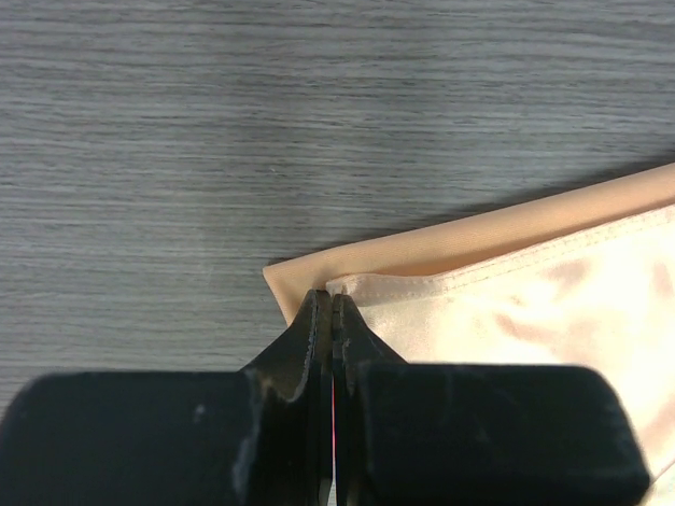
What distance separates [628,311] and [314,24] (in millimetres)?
149

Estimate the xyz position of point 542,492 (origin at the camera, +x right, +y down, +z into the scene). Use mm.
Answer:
(14, 16, 29)

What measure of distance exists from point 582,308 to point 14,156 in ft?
0.677

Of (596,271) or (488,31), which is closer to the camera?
(488,31)

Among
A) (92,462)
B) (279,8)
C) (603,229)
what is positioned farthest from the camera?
(603,229)

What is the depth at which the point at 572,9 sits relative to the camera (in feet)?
0.404

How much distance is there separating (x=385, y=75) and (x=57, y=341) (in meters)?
0.156

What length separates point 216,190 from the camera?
143mm

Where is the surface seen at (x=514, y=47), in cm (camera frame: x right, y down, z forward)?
(5.4, -6.2, 12.7)

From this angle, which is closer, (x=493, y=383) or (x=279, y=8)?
(x=493, y=383)

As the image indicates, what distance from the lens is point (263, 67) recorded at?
13.0 centimetres

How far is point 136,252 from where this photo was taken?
0.151 meters

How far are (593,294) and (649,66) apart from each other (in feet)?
0.252

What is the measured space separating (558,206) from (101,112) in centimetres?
15.4

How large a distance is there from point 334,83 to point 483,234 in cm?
7.1

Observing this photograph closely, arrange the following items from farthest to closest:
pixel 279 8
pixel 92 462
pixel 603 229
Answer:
pixel 603 229 > pixel 279 8 > pixel 92 462

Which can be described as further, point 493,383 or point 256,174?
point 256,174

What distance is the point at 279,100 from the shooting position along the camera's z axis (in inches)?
5.25

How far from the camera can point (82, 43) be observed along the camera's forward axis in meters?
0.129

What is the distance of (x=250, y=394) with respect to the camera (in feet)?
0.109

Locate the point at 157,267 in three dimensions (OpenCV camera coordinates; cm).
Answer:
(-6.5, 0.5, 15.2)

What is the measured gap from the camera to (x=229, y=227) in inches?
5.79

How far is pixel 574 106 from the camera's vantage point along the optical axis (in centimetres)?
13.2
